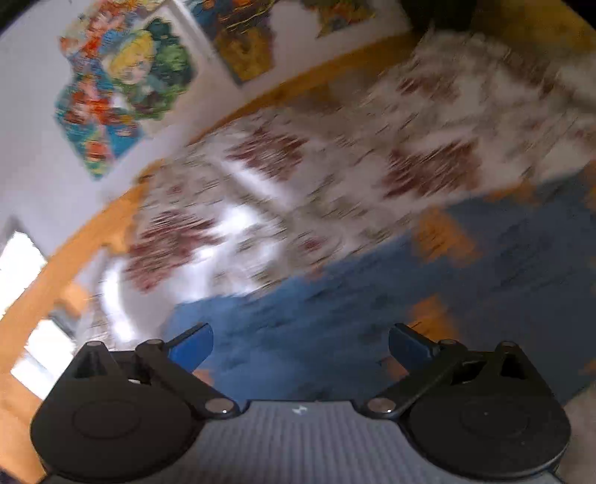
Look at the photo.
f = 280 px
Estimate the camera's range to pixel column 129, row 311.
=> about 0.243 meters
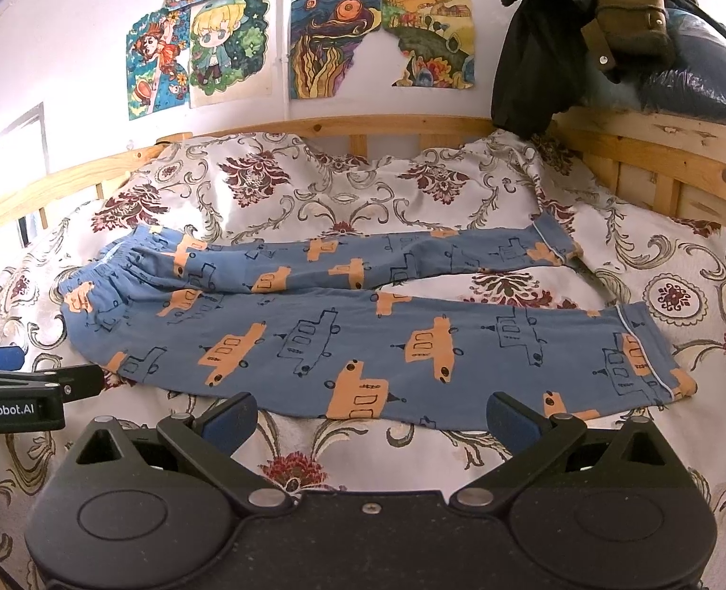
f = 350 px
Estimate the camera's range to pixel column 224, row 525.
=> about 0.044 meters
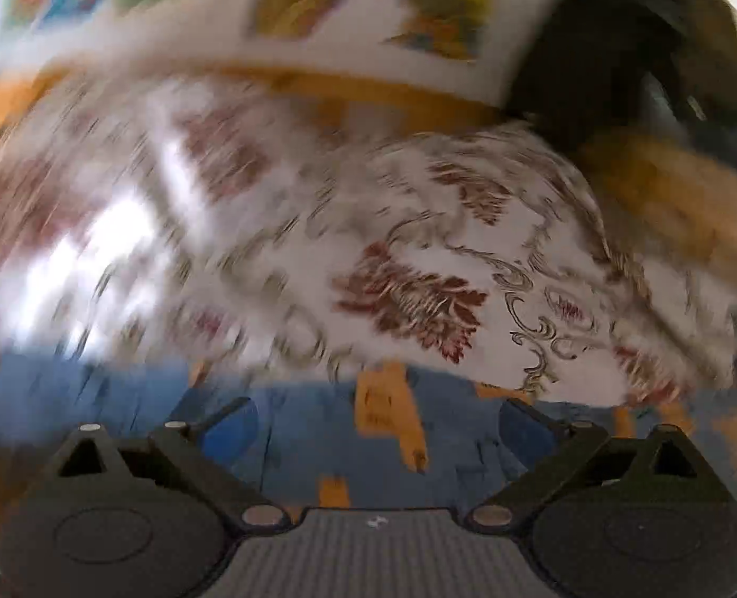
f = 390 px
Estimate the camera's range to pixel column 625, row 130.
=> about 0.646 meters
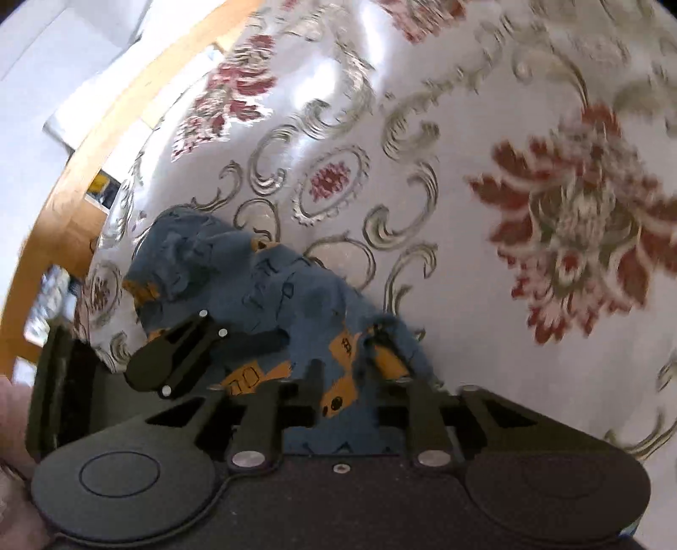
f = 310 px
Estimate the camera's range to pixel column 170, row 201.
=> about 0.308 meters
